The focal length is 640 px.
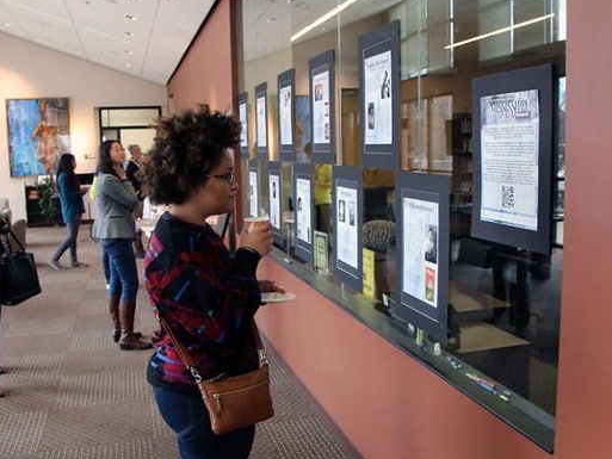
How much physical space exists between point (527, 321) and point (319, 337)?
129 centimetres

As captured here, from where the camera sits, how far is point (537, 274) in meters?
1.99

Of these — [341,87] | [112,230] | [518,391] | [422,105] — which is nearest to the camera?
[518,391]

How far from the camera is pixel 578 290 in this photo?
1.36 metres

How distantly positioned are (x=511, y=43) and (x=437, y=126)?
1.26 ft

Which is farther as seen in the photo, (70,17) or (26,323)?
(70,17)

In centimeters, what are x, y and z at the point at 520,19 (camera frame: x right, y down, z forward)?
(70, -68, 205)

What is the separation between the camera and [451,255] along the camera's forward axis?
1.98 m

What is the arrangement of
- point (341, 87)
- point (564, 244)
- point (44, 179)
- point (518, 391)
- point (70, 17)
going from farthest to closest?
point (44, 179), point (70, 17), point (341, 87), point (518, 391), point (564, 244)

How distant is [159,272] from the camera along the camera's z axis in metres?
1.61

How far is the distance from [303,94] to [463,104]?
61.8 inches

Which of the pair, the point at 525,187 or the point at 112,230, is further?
the point at 112,230

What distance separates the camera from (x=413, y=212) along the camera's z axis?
6.99 ft

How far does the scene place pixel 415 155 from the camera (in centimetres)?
222

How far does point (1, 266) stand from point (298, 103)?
2007mm

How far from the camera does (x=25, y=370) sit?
434cm

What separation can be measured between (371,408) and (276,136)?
193 centimetres

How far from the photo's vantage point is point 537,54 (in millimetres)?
1615

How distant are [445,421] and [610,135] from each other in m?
1.13

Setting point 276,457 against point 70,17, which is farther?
point 70,17

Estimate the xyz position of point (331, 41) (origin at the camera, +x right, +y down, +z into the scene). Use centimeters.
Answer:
(12, -90, 303)

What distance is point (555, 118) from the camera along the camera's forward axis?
4.78 ft

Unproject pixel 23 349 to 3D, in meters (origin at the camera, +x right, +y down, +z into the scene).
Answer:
(-2.10, 0.90, 4.78)
